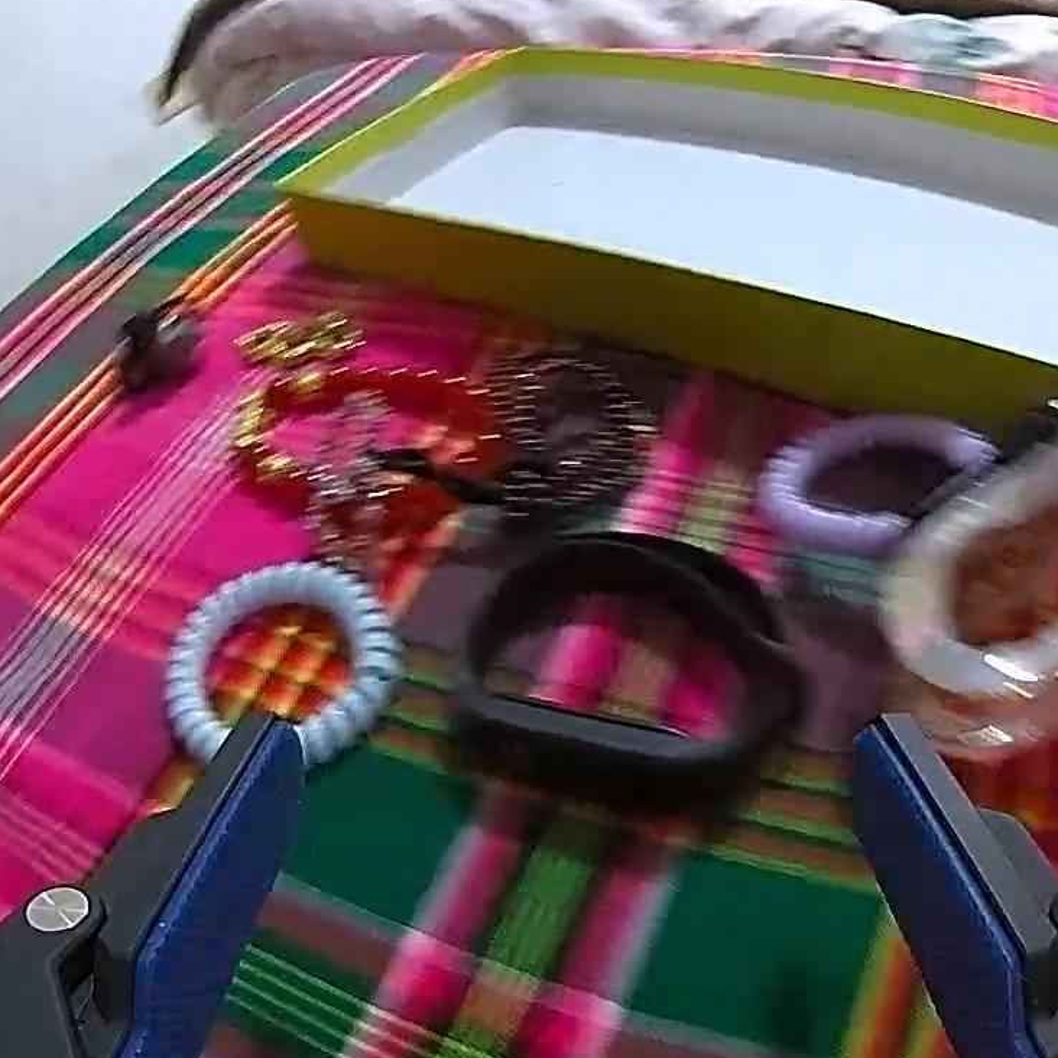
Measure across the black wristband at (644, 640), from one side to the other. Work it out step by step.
Real size ≈ 5.3 cm
Edge pixels: (595, 798), (676, 541)
Size in pixels = √((676 − 595)² + (798 − 541)²) = 269 px
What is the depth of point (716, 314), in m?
0.219
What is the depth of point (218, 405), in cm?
25.8
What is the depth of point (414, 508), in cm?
21.5
